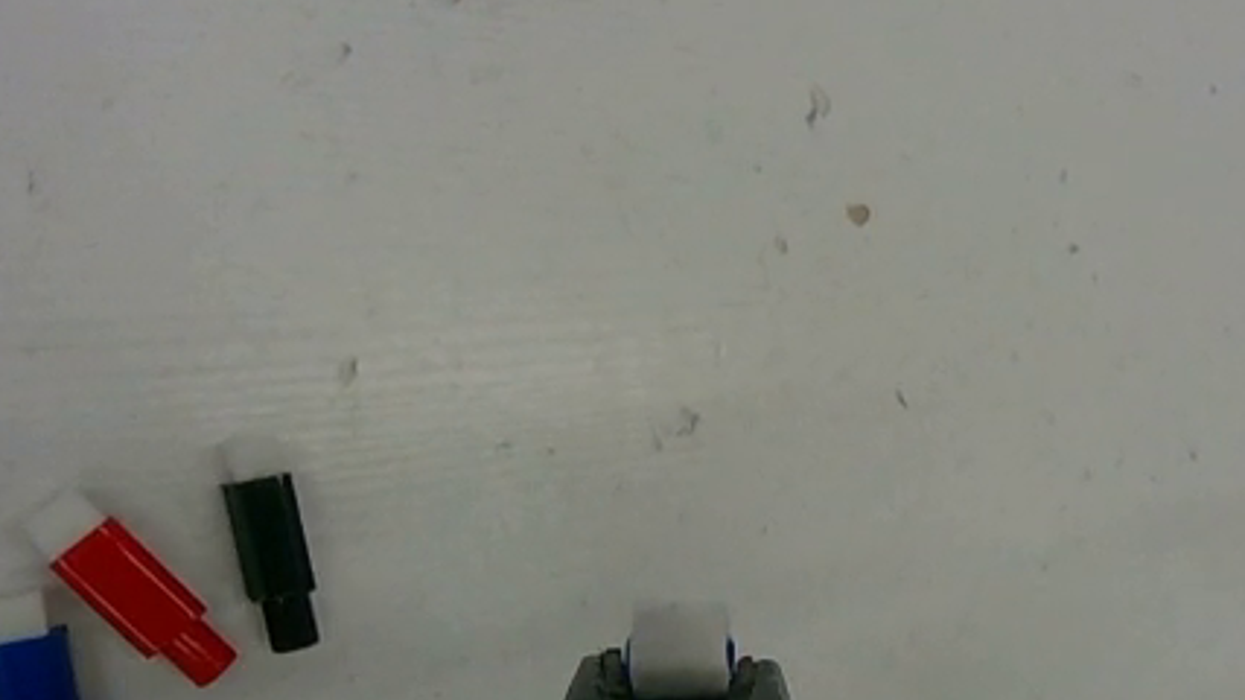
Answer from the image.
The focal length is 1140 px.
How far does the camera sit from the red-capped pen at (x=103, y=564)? Roughly 7.7 inches.
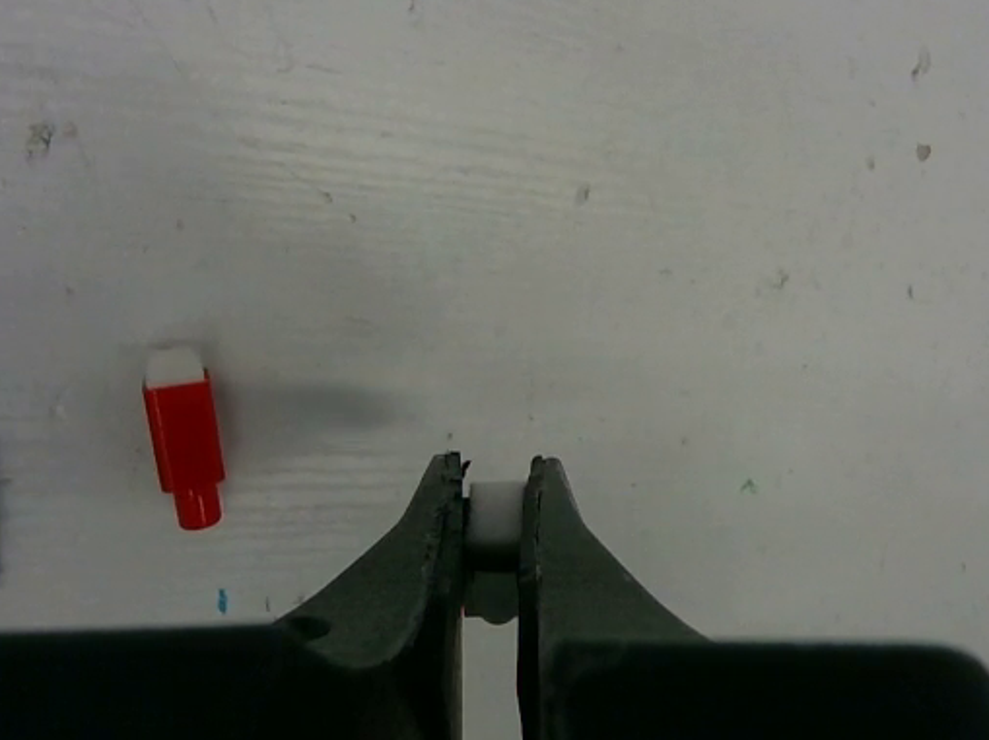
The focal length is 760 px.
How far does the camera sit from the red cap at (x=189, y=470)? Roughly 6.3 inches.
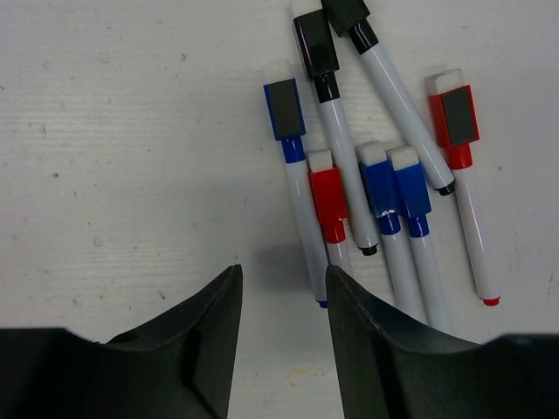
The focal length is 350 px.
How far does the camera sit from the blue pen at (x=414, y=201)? Roughly 5.8 inches.
